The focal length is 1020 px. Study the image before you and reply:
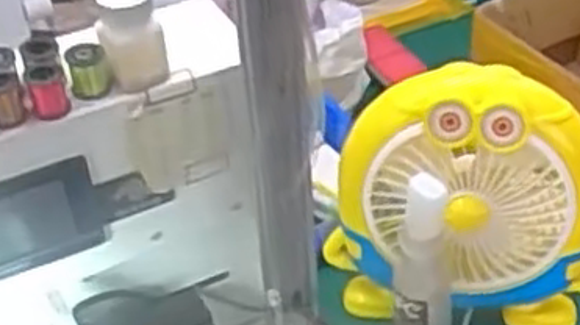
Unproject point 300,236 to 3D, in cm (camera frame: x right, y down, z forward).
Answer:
(0.8, 5.6, 77.5)

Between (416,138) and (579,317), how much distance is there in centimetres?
27.1

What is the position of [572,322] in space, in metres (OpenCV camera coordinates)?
(0.279, 0.158, 0.982)

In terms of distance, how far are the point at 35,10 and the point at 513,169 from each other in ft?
2.134

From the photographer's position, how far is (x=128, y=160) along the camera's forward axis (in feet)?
2.515

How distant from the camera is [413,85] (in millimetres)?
888

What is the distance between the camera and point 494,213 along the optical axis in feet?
3.020

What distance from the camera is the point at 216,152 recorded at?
78.4 centimetres

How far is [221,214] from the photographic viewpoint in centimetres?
85.0

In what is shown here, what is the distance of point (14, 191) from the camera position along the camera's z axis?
2.421ft

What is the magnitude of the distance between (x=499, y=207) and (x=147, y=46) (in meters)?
0.367

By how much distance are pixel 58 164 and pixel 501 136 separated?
0.359m

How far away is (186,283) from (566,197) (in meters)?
0.346

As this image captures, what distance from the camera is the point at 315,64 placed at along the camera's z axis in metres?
1.175

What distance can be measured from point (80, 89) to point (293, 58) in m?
0.159

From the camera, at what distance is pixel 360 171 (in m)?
0.919

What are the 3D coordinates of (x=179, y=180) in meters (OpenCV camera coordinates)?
(-0.084, 0.014, 0.795)

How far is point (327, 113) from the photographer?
112.1 centimetres
